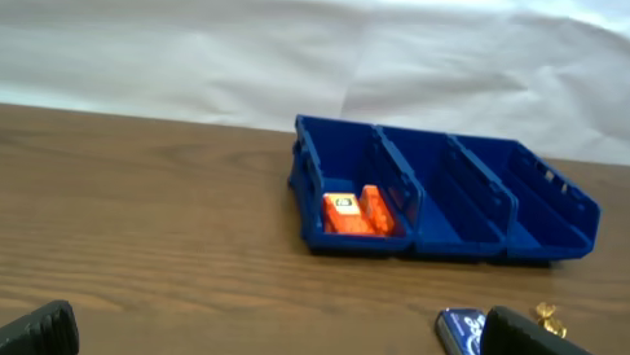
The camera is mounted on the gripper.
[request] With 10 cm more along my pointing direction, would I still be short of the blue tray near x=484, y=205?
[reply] yes
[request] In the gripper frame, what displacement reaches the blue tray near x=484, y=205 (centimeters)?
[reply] right 20.5 cm, down 15.1 cm, forward 32.4 cm
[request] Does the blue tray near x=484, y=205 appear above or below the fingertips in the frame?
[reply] above
